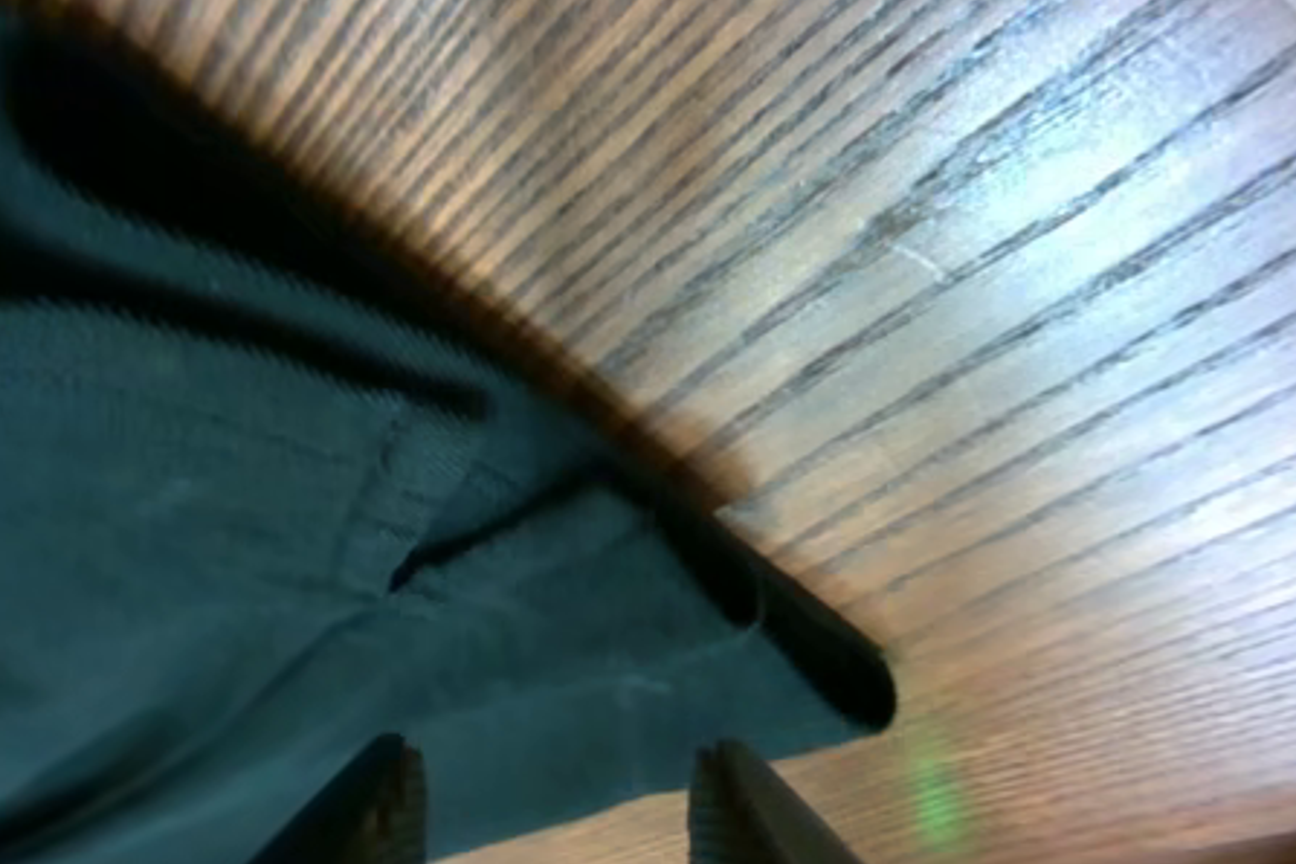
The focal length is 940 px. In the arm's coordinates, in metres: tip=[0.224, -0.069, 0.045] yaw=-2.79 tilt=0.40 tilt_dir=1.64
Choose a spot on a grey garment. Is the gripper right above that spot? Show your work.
Grey garment: at (152, 529)
Spot straight below the gripper: (597, 437)
Error right in the picture ≈ -0.066 m
Error up in the picture ≈ -0.020 m
Picture right, in the arm's axes = (cos(yaw), sin(yaw)) = (cos(-2.79), sin(-2.79)) = (-0.939, -0.344)
Picture up, in the arm's axes = (-sin(yaw), cos(yaw)) = (0.344, -0.939)
Move = error right × picture right + error up × picture up = -0.066 × (-0.939, -0.344) + (-0.020) × (0.344, -0.939) = (0.055, 0.041) m
Goal = tip + move = (0.224, -0.069) + (0.055, 0.041) = (0.279, -0.028) m
Distance to move = √(0.055² + 0.041²) = 0.069 m
Lined up (within 0.02 m)? 0.069 ≥ 0.02, so no
